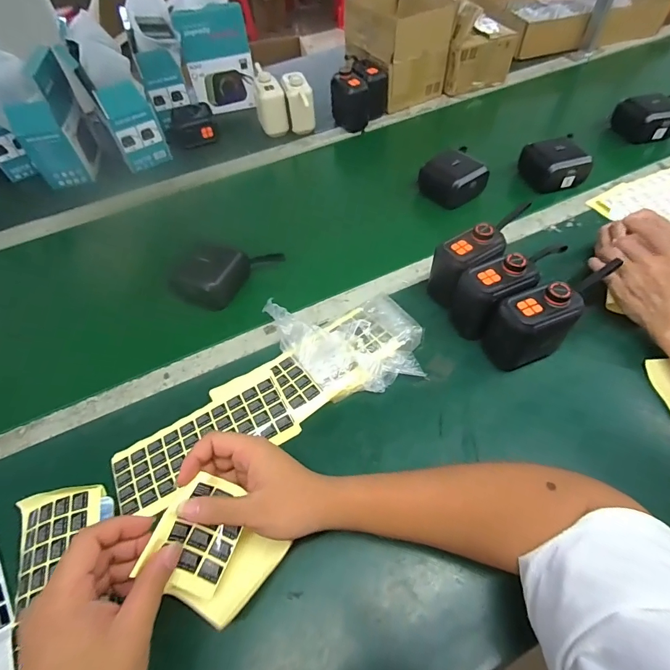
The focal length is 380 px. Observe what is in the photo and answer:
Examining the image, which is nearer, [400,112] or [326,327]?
[326,327]

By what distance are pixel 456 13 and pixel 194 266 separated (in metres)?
0.747

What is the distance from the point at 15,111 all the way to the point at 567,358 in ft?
3.179

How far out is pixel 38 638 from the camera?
0.241 metres

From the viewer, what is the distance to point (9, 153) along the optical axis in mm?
773

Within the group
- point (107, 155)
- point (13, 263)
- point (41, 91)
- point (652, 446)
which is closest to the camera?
point (652, 446)

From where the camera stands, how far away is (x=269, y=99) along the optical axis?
0.778 metres

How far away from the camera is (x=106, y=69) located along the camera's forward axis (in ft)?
2.284

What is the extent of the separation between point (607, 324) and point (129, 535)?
564 mm

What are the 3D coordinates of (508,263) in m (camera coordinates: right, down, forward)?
(0.205, -0.085, 0.456)

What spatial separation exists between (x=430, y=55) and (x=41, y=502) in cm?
100.7

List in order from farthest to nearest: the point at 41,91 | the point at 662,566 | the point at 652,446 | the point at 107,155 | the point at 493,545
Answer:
1. the point at 107,155
2. the point at 41,91
3. the point at 652,446
4. the point at 493,545
5. the point at 662,566

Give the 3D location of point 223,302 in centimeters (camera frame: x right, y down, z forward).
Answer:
(-16.5, -4.8, 57.0)

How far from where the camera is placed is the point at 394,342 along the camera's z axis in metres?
0.487

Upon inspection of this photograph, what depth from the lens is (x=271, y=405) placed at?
45.3 cm

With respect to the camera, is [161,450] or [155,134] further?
[155,134]

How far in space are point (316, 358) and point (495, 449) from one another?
24.2 centimetres

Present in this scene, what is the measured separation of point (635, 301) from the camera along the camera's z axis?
454mm

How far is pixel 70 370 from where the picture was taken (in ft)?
3.179

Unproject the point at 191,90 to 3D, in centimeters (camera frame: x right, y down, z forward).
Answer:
(-32.2, -54.9, 86.3)

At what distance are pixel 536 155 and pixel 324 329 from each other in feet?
1.617

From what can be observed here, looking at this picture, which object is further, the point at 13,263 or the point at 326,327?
the point at 13,263

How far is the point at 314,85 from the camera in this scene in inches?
35.22
